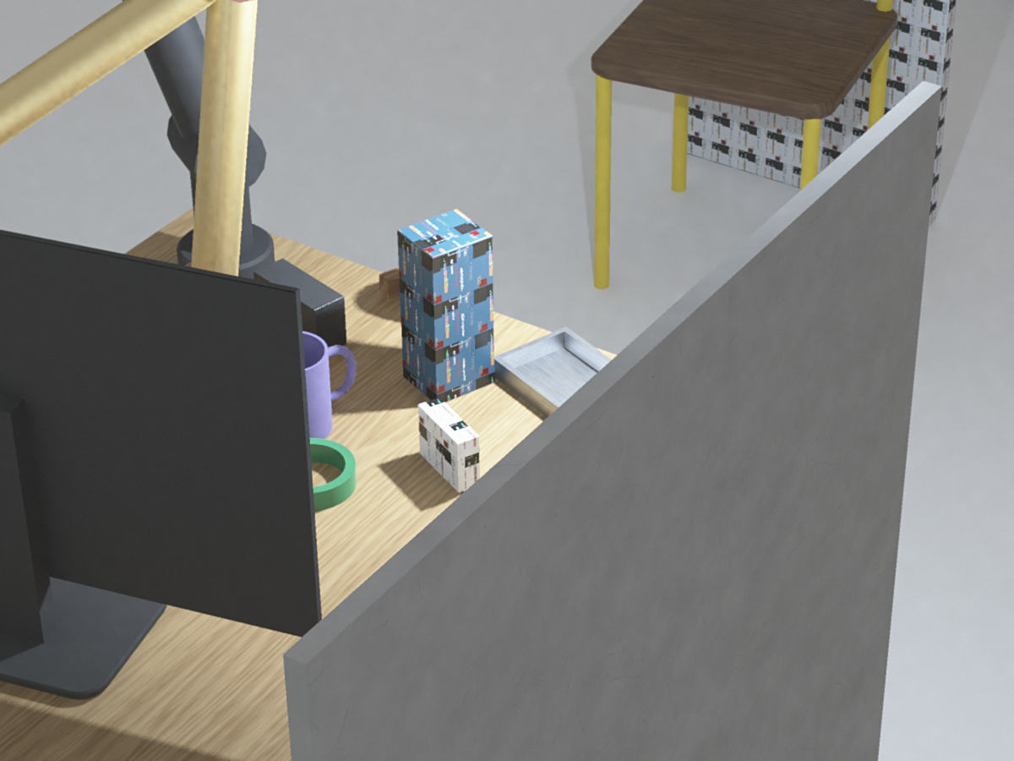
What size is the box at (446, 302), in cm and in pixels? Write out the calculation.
True size ~ 20.7 cm
Endpoints: (443, 213), (451, 399)
Size in pixels = sqrt((451 - 443)**2 + (399 - 213)**2) = 186 px
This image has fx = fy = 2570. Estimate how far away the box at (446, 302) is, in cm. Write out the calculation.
Distance from the camera = focal length * true size / size in pixels = 2570 * 20.7 / 186 = 286.0 cm
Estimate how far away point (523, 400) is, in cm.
281.5
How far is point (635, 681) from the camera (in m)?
2.299
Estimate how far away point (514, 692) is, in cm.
209.3
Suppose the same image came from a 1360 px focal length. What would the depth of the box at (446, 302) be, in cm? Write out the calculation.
Distance from the camera = focal length * true size / size in pixels = 1360 * 20.7 / 186 = 151.4 cm
